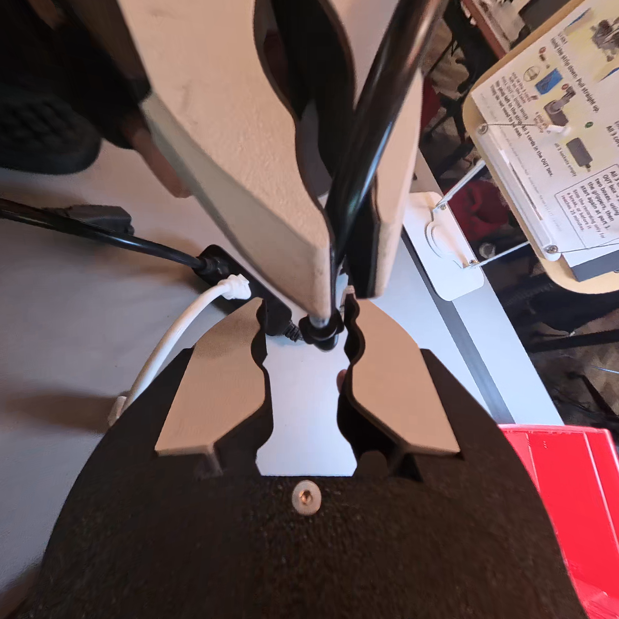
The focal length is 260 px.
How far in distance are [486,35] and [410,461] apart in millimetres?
1981

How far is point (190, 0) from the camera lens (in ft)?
0.15

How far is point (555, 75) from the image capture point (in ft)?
1.07

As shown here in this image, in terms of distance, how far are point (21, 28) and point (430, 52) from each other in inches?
158.75

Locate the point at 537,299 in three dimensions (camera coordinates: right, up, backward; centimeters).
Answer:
(155.6, 7.1, -176.9)

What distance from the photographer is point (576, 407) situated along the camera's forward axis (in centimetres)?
181.0

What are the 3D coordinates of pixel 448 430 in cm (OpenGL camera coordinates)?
(3.4, -3.0, -6.4)

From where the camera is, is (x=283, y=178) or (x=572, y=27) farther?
(x=572, y=27)

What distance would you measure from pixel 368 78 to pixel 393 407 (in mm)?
76

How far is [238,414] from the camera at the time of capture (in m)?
0.07

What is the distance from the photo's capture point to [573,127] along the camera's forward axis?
323mm

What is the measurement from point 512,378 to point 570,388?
210.4 cm

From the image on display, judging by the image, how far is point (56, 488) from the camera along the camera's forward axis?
0.20m

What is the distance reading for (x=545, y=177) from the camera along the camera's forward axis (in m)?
0.34

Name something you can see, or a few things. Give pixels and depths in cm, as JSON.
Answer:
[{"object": "white plug", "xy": [236, 286], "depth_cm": 24.4}, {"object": "white stand", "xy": [442, 254], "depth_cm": 49.9}, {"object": "black power strip", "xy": [217, 264], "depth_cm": 25.5}]

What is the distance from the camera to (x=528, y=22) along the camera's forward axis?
71.21 inches

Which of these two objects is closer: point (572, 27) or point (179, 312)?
point (179, 312)

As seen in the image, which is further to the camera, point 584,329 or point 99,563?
point 584,329
